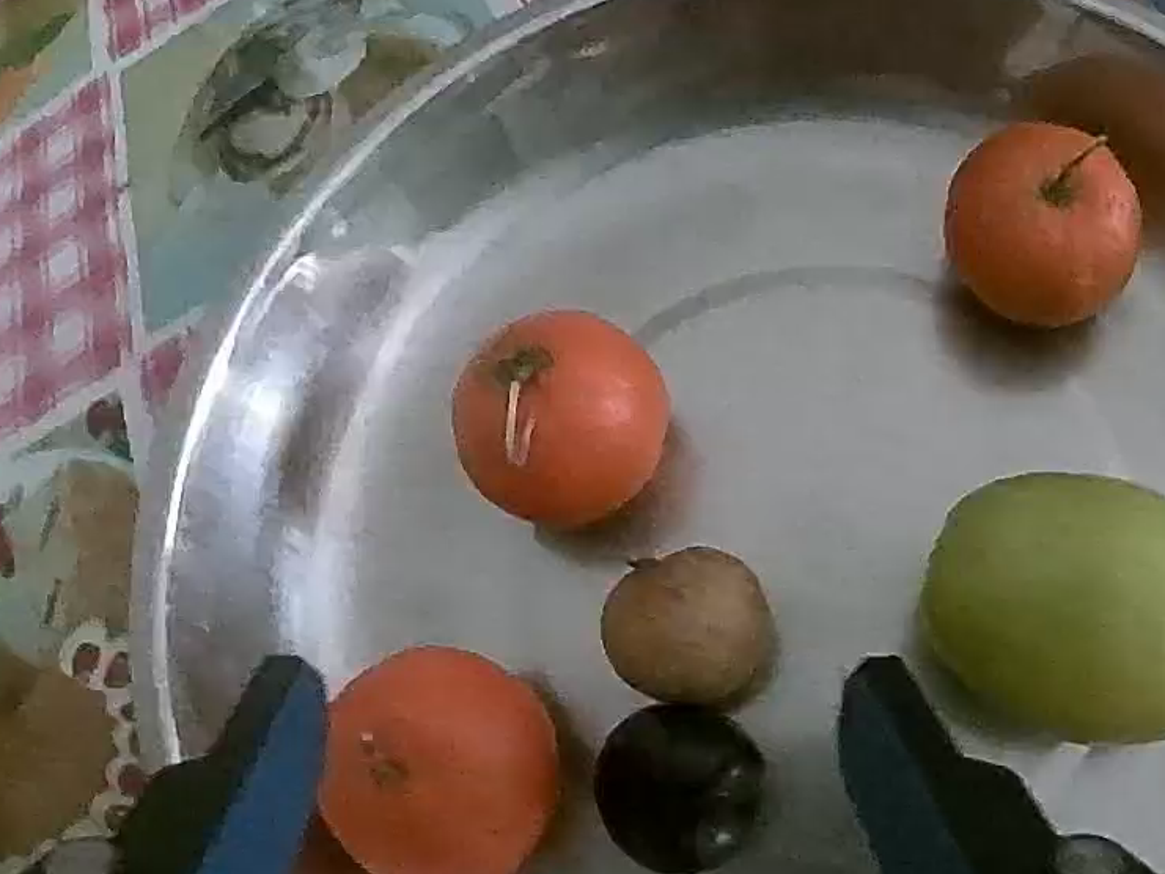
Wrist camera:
Q: To tow the dark fruit at (679, 788) over to the green fruit at (1088, 609), which way should the robot drag it, left or right?
A: right
Q: Using top-left origin pixel coordinates, which of the green fruit at (1088, 609) or the dark fruit at (679, 788) has the minimum vertical coordinate?
A: the green fruit
Q: If the robot finishes with the brown fruit at (689, 626) and moves on to the green fruit at (1088, 609), is its sideways motion in the image to the right or left?
A: right
